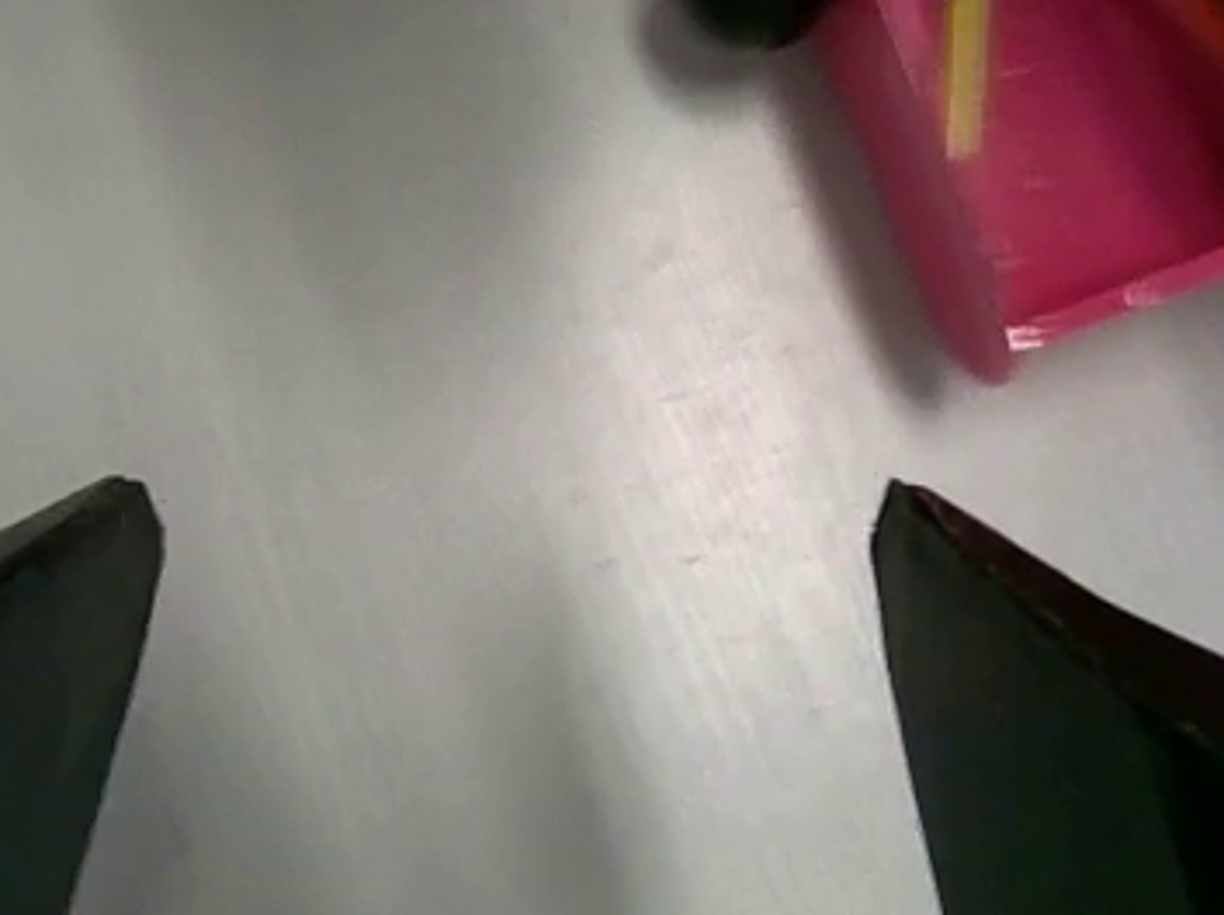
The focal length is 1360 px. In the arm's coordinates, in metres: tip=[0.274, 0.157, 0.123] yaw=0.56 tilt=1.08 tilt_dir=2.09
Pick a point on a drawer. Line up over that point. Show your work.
Drawer: at (1090, 36)
Spot straight below the gripper: (488, 566)
Error right in the image ≈ 0.122 m
Error up in the image ≈ 0.110 m
Image right, in the arm's axes = (cos(yaw), sin(yaw)) = (cos(0.56), sin(0.56)) = (0.847, 0.531)
Image up, in the arm's axes = (-sin(yaw), cos(yaw)) = (-0.531, 0.847)
Move = error right × image right + error up × image up = 0.122 × (0.847, 0.531) + 0.110 × (-0.531, 0.847) = (0.045, 0.158) m
Target = tip + move = (0.274, 0.157) + (0.045, 0.158) = (0.319, 0.315) m
Length of the move = √(0.045² + 0.158²) = 0.164 m
Lined up before moving (within 0.02 m)? 0.164 ≥ 0.02, so no
